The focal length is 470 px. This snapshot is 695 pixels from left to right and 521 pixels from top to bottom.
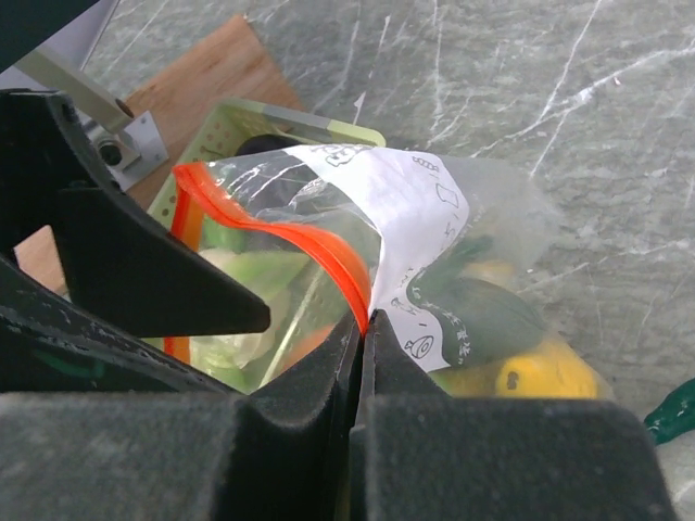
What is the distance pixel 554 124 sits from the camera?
0.427 m

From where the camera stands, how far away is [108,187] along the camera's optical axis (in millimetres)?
185

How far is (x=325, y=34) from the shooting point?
0.587m

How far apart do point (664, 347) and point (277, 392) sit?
1.167ft

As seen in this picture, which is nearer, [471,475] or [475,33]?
[471,475]

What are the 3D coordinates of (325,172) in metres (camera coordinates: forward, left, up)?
(0.163, 0.007, 0.030)

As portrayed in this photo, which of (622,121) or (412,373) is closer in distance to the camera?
(412,373)

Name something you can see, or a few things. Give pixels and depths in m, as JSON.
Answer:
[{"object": "zipper", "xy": [274, 223], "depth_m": 0.155}]

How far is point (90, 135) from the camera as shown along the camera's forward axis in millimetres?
565

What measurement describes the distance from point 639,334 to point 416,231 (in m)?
0.281

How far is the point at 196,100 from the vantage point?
61.6cm

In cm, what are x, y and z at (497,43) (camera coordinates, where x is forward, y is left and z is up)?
(48.3, -15.9, 22.9)

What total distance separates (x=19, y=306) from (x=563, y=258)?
0.372 m

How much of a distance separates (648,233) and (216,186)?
13.73 inches

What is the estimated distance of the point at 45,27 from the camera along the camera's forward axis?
30.6 centimetres

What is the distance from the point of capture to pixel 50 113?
0.171 m

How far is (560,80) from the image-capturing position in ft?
1.443

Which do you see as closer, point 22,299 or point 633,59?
point 22,299
